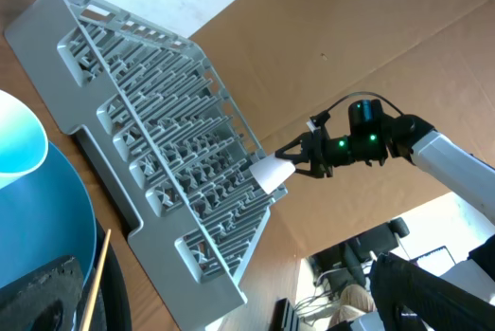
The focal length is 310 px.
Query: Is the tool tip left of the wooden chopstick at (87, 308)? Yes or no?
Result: no
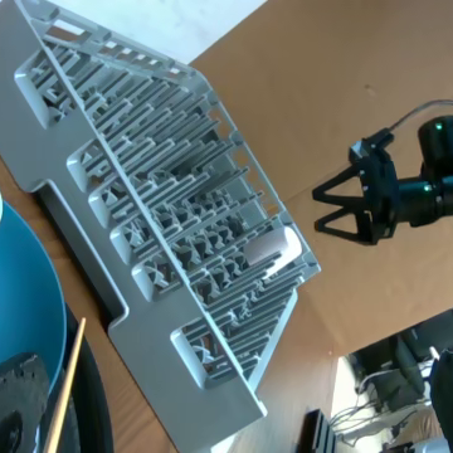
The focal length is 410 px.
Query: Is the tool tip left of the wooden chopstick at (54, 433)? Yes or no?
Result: no
